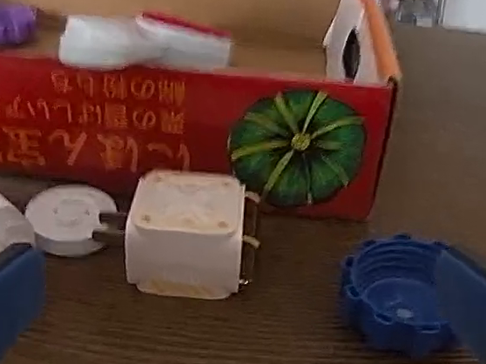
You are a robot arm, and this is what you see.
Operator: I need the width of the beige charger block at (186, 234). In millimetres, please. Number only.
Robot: 43
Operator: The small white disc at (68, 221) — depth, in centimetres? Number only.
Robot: 27
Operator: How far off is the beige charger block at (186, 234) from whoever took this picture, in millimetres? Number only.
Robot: 230
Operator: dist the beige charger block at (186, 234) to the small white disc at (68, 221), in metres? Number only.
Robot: 0.06
